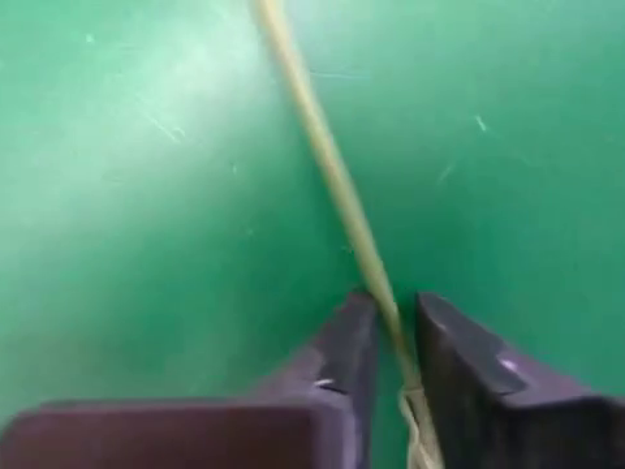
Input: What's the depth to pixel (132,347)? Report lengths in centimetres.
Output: 11 centimetres
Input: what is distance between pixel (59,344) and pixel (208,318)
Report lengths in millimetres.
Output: 34 millimetres
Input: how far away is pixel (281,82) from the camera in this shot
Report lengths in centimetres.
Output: 10 centimetres
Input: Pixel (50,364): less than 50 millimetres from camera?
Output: no
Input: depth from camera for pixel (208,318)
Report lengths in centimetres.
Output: 11 centimetres
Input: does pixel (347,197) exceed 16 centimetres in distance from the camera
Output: no
